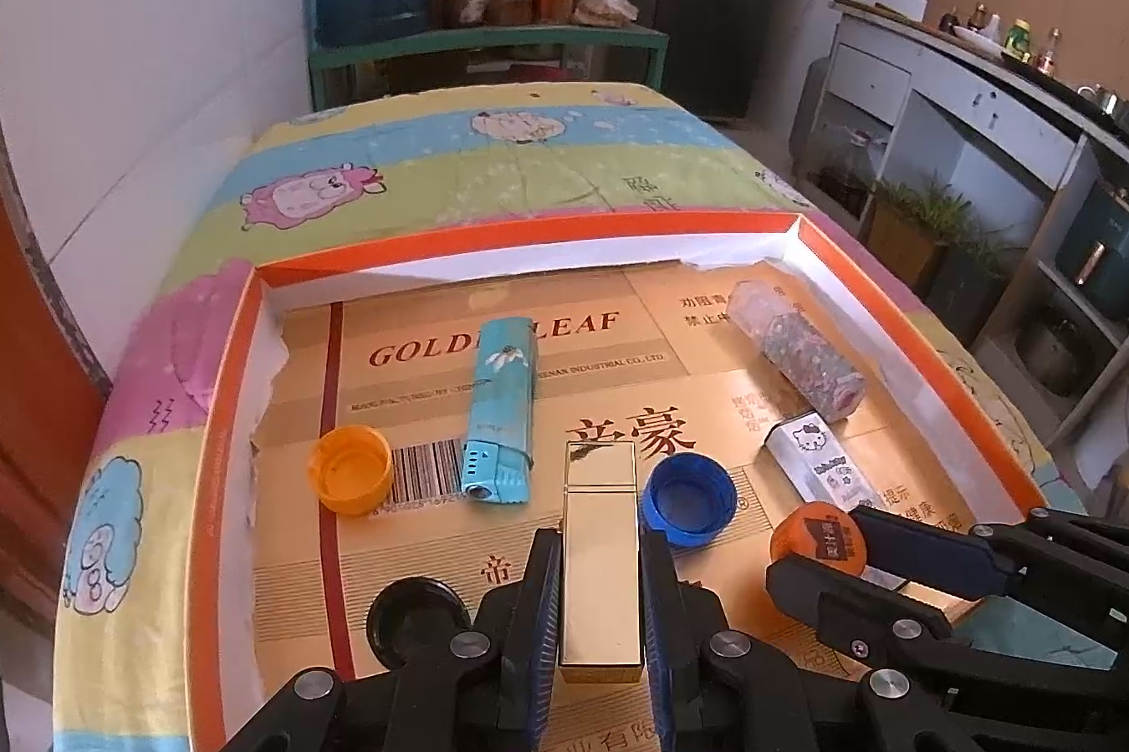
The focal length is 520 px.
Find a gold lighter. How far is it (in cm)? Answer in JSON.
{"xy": [602, 583], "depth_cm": 11.1}
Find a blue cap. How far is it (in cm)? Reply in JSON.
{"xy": [690, 496], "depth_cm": 17.2}
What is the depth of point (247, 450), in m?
0.16
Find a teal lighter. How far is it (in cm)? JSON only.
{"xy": [495, 463], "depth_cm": 16.2}
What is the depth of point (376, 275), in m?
0.22
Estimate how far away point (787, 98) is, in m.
1.97
